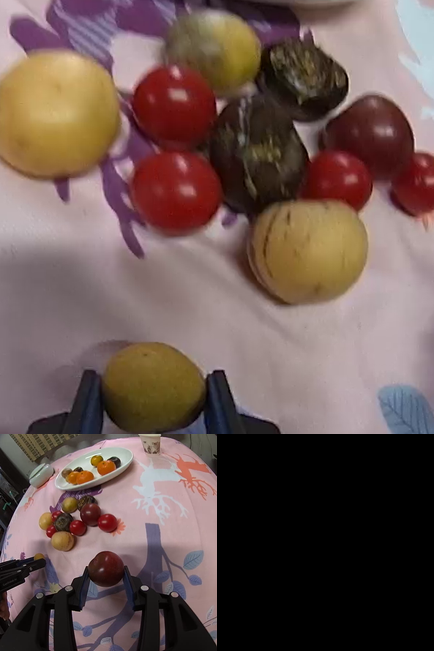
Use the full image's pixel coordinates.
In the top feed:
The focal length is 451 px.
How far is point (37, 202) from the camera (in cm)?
15.1
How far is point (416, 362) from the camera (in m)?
0.17
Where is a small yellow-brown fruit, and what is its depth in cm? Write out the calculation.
Pixel: (153, 386)
Edges: (101, 389), (206, 389)
Size in the image = 206 - 101 = 105 px
Physical size ≈ 2.7 cm
Depth = focal length · physical size / size in the image = 451 · 2.7 / 105 = 11.6 cm
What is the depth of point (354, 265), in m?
0.13
